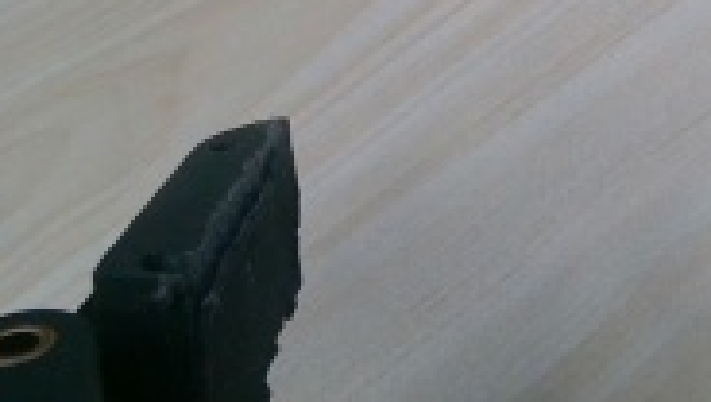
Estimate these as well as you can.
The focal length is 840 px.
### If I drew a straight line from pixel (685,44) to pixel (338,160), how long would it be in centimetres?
~8 cm.

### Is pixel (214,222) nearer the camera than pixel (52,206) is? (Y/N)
Y.

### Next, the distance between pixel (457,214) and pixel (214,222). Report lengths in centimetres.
~9 cm.

